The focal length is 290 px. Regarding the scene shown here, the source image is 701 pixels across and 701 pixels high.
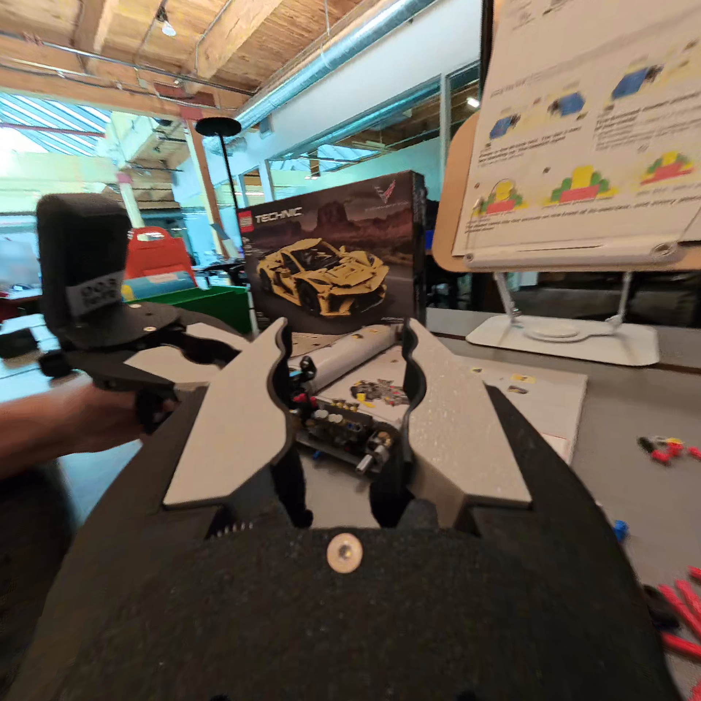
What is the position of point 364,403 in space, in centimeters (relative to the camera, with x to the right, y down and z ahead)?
(1.6, 6.1, 33.5)

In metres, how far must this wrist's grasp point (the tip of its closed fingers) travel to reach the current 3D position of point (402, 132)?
5.699

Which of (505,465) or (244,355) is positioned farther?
(244,355)

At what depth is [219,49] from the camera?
3695mm

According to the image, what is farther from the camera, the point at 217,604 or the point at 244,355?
the point at 244,355

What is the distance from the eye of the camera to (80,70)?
143.17 inches

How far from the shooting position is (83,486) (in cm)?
26.8

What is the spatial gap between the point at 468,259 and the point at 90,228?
41.2 centimetres

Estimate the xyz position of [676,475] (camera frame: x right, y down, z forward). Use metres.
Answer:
(0.231, 0.089, 0.209)

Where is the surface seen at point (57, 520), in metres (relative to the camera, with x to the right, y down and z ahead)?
(-0.216, 0.125, 0.217)

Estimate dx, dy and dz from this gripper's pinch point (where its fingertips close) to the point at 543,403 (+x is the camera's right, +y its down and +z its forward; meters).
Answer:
(0.198, 0.069, 0.148)

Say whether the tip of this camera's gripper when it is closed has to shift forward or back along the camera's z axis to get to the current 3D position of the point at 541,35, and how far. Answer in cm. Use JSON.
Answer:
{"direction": "forward", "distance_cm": 23.5}

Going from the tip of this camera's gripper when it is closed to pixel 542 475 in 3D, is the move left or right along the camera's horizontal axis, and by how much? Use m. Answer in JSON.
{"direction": "right", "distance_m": 0.044}

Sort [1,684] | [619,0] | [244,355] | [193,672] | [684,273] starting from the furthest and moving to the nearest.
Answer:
1. [684,273]
2. [619,0]
3. [1,684]
4. [244,355]
5. [193,672]

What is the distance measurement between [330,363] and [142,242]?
1342 millimetres

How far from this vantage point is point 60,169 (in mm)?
4749

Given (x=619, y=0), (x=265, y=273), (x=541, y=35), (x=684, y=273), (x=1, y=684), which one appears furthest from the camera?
(x=684, y=273)

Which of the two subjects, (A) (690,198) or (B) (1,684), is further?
(A) (690,198)

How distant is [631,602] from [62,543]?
0.298 meters

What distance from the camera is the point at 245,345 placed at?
0.749ft

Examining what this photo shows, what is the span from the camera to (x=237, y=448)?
0.072 meters

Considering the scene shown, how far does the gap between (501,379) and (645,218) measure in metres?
0.218

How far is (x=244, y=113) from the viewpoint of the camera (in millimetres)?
4338

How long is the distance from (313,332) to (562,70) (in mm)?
524

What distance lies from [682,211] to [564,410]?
0.745ft

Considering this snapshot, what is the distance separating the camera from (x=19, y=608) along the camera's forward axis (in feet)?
0.512

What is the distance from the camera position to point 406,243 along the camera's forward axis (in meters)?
0.461
